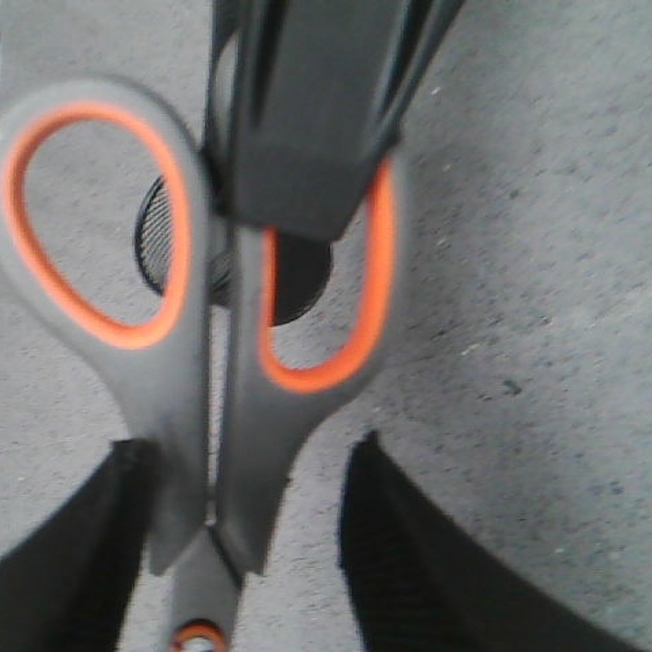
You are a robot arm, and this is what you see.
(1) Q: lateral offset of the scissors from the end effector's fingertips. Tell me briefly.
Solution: That's 0.6 centimetres left.
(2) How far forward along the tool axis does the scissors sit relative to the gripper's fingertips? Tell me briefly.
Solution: 0.6 centimetres from the fingertips.
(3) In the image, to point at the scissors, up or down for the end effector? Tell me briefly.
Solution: Down, in the image.
